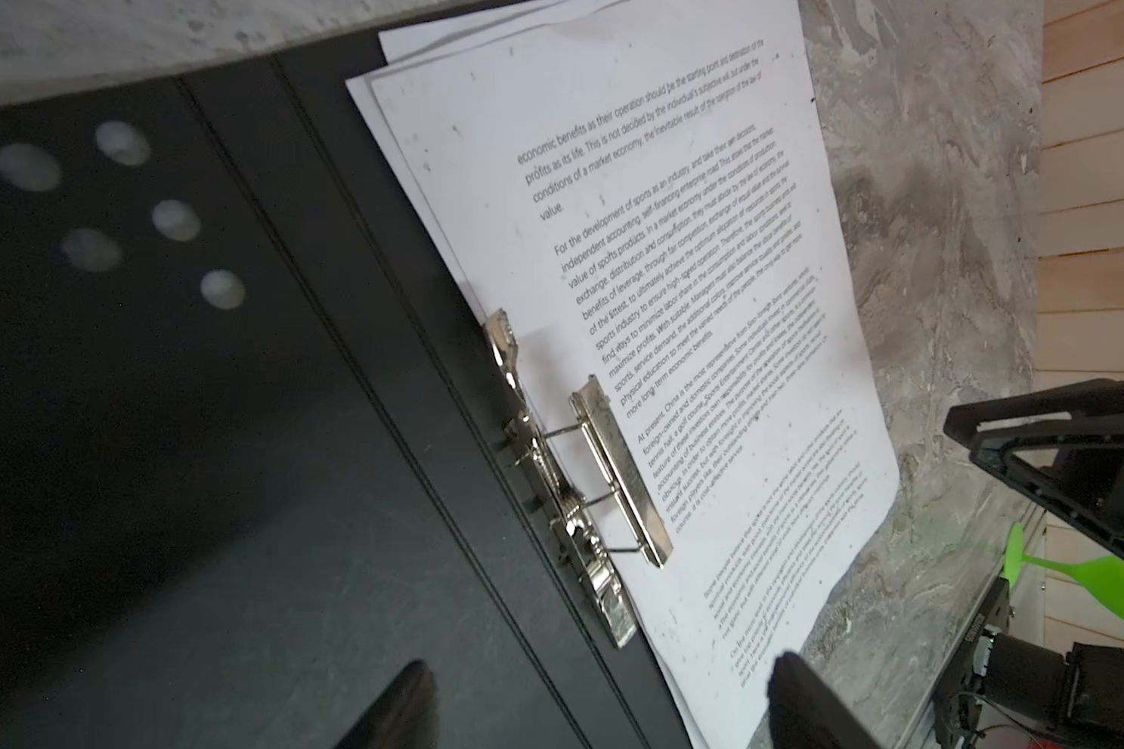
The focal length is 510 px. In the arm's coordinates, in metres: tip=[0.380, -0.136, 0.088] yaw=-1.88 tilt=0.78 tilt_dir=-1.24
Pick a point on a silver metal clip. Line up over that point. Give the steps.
Silver metal clip: at (581, 493)
Where the gripper would land: (444, 572)
Offset right in the image ≈ 0.047 m
Offset up in the image ≈ 0.016 m
Image right, in the arm's axes = (cos(yaw), sin(yaw)) = (cos(-1.88), sin(-1.88)) = (-0.304, -0.953)
Image up, in the arm's axes = (-sin(yaw), cos(yaw)) = (0.953, -0.304)
Move = offset right × image right + offset up × image up = 0.047 × (-0.304, -0.953) + 0.016 × (0.953, -0.304) = (0.001, -0.050) m
Goal = tip + move = (0.380, -0.136) + (0.001, -0.050) = (0.381, -0.186) m
Distance to move = √(0.001² + (-0.050)²) = 0.050 m
Lined up before the move (within 0.02 m)? 0.050 ≥ 0.02, so no
